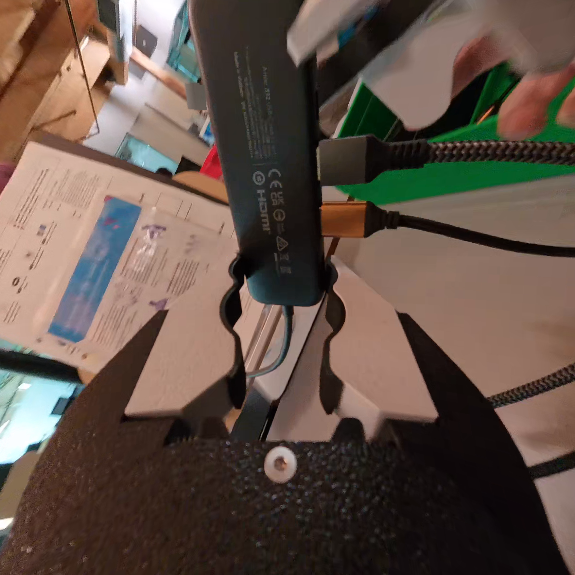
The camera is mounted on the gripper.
the camera and the gold plug @ <342, 219> more than 3 inches apart? (yes/no)
yes

What distance is the dark grey hub @ <261, 123> from the camera at?
~3.5 inches

what is distance of the point at <278, 381> to the camera
~18.2 inches

does the grey plug @ <349, 160> sit closer to the lens than the green bin @ <444, 180> does
(yes/no)
yes

For this image, determine the depth of the point at <441, 487>.
~1.9 inches

